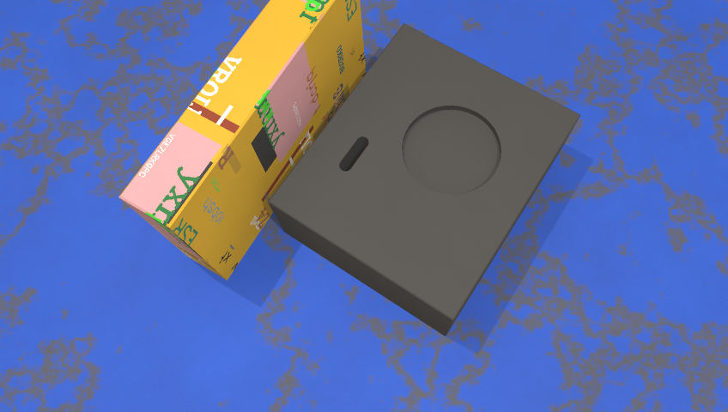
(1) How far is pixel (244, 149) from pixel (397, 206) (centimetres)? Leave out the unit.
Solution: 6.6
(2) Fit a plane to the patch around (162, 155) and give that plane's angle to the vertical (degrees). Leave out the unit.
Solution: 90
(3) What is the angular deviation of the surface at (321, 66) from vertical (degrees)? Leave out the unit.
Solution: 0
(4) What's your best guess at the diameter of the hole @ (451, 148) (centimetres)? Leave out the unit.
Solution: 4.2
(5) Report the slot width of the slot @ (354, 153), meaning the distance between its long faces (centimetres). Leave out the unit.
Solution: 0.6
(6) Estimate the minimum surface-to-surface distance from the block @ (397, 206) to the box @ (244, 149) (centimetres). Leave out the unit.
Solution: 1.0
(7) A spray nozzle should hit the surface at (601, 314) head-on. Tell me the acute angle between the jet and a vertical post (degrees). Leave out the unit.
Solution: 0
